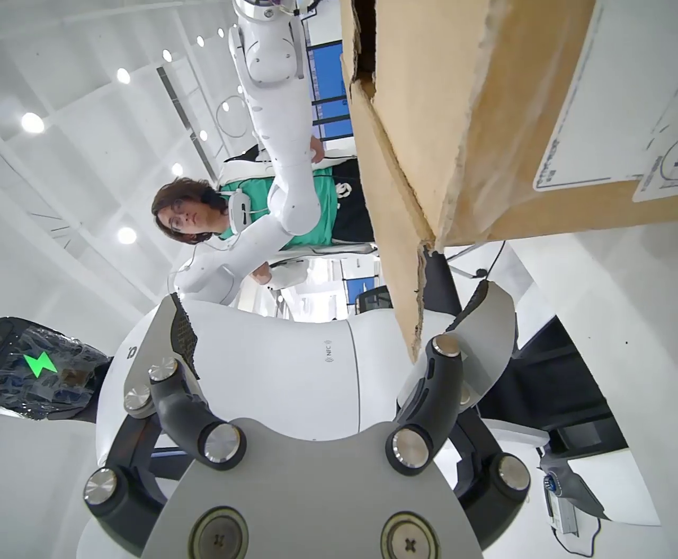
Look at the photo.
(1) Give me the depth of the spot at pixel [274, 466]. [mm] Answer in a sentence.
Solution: The spot at pixel [274, 466] sits about 55 millimetres away.
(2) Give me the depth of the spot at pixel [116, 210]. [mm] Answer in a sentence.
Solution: The spot at pixel [116, 210] sits about 3363 millimetres away.
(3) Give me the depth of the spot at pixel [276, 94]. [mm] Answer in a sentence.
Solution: The spot at pixel [276, 94] sits about 405 millimetres away.
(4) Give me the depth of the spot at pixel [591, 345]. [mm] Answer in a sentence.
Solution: The spot at pixel [591, 345] sits about 179 millimetres away.
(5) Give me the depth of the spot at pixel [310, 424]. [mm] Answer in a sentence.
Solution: The spot at pixel [310, 424] sits about 373 millimetres away.
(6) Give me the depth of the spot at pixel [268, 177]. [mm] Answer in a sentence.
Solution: The spot at pixel [268, 177] sits about 835 millimetres away.
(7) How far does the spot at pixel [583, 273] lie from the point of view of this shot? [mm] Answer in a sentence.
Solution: The spot at pixel [583, 273] sits about 181 millimetres away.
